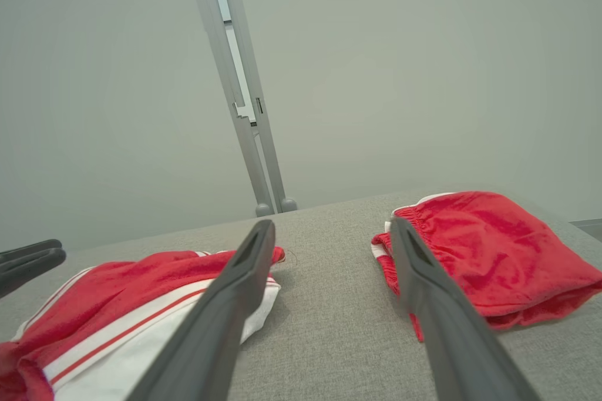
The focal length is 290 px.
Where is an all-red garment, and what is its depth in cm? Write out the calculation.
Pixel: (474, 258)
Opposite edges: (455, 193), (562, 317)
Apparent span = sqrt((562 - 455)^2 + (317 - 193)^2) = 164 px
Real span: about 14.6 cm
Depth = focal length * real span / apparent span = 290 * 14.6 / 164 = 25.8 cm
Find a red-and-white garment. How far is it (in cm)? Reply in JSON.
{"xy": [122, 311], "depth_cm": 20.4}
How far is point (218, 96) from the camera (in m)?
0.65
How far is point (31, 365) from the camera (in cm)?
17.3
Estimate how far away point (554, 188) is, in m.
0.79
